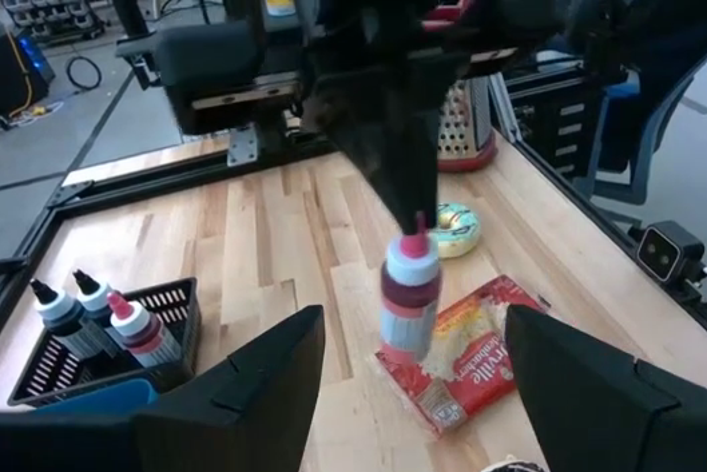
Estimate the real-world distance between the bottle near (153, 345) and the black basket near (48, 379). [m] 0.126m.
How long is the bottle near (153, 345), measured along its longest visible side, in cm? 8.2cm.
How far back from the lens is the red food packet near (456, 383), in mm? 366mm.
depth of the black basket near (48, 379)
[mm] 414mm.
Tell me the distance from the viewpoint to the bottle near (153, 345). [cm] 38.6cm.
